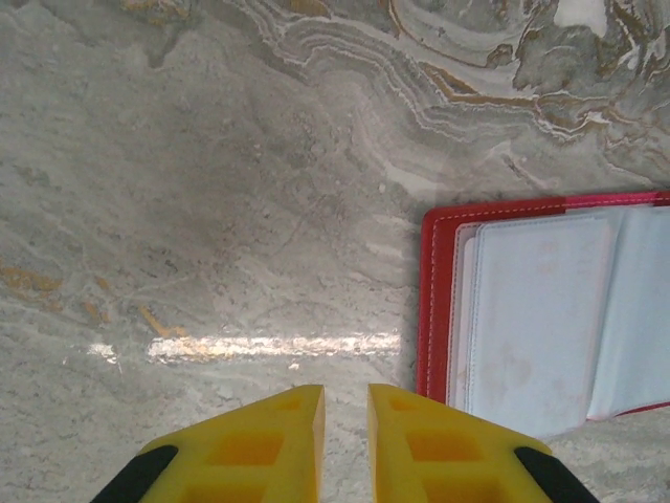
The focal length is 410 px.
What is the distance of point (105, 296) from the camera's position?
0.12m

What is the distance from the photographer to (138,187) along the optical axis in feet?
0.38

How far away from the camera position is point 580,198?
5.96 inches

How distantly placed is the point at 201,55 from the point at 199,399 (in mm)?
106

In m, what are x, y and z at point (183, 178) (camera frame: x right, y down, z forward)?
(-0.045, -0.021, 0.117)

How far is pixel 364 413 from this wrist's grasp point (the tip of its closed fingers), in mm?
69

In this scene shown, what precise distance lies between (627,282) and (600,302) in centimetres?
1.4

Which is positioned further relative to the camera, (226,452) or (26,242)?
(26,242)

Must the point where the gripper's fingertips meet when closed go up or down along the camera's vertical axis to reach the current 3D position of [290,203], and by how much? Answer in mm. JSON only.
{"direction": "up", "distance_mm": 50}

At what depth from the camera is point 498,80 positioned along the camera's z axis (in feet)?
0.44

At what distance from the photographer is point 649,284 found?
16.6 centimetres

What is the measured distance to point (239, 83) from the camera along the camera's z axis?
114 millimetres

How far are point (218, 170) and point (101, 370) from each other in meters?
0.07

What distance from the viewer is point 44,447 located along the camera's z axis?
12.7 centimetres

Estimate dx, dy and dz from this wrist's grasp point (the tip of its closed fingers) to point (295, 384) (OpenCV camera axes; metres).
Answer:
(-0.017, 0.011, 0.052)

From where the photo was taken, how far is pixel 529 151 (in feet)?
0.47

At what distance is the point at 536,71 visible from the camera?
0.14 metres

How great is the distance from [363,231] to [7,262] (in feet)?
0.33

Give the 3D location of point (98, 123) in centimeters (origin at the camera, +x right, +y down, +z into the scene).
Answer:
(-6.4, -3.4, 10.7)

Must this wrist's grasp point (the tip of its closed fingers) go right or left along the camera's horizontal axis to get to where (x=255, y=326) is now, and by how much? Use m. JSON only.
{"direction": "left", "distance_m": 0.029}

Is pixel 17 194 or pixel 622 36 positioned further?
pixel 622 36

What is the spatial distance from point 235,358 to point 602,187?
14.9cm

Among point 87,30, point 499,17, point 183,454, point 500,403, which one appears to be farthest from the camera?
point 500,403

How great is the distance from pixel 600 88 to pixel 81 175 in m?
0.17

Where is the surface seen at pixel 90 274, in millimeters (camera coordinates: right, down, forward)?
(-72, 6, 117)

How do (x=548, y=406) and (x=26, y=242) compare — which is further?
(x=548, y=406)

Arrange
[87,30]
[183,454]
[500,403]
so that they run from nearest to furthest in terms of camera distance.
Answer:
[183,454] < [87,30] < [500,403]
